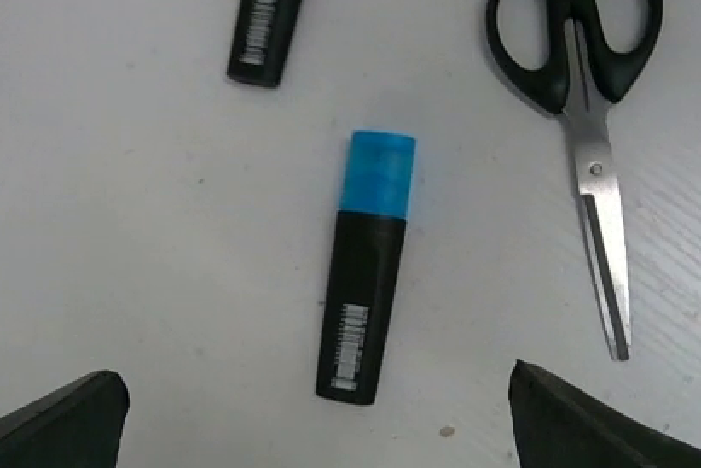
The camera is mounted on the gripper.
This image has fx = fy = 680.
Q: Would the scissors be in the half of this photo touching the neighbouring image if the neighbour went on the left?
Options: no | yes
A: no
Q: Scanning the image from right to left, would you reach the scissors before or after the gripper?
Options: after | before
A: before
